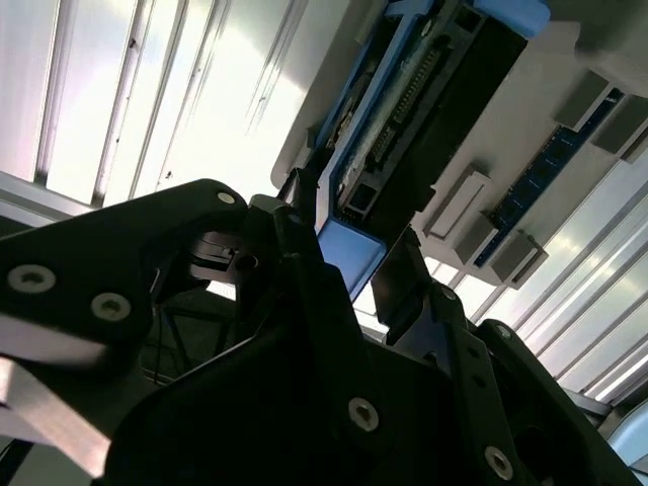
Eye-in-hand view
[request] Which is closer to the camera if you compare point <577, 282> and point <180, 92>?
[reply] Point <180, 92>.
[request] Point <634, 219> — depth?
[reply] Roughly 12 inches.
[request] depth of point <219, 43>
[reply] Roughly 10 inches.
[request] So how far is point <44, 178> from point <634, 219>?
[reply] Roughly 17 inches.
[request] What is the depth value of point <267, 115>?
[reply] Roughly 10 inches.
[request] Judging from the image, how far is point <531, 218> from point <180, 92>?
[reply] Roughly 10 inches.
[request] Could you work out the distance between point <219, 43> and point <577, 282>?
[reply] Roughly 13 inches.
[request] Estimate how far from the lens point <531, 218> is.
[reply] Roughly 12 inches.
